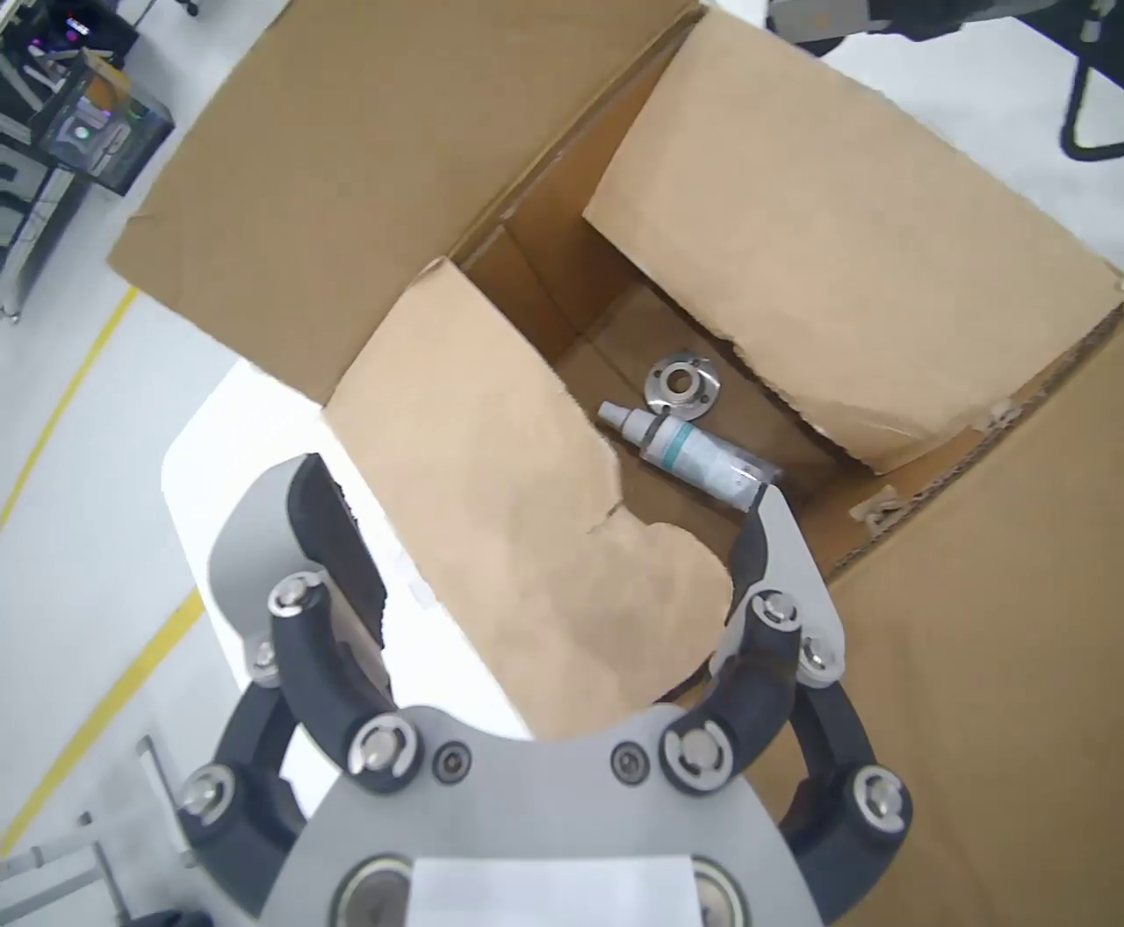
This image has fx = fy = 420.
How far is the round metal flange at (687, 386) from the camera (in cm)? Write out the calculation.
True size ≈ 5.5 cm
Opposite edges: (647, 376), (718, 394)
Apparent size = √((718 - 647)² + (394 - 376)²) = 73 px
Depth = focal length × true size / apparent size = 420 × 5.5 / 73 = 31.6 cm
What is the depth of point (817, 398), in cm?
19.9
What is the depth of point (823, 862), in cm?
5.6
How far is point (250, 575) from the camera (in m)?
0.080
